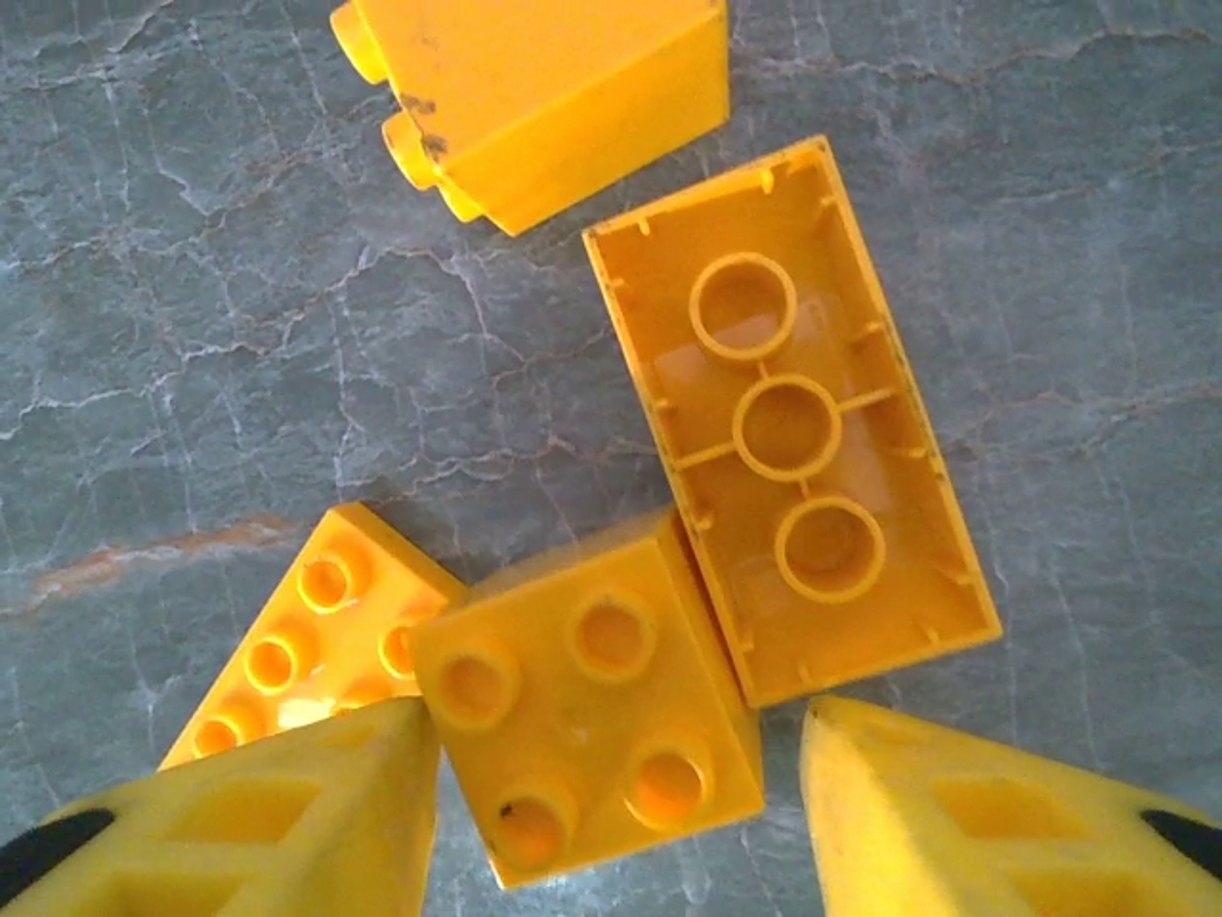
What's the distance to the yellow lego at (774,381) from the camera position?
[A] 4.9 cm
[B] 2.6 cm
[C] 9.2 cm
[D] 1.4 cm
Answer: [C]
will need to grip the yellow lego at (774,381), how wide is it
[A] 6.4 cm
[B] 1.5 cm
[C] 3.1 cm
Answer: [C]
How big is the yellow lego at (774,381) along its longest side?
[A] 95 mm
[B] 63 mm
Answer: [B]
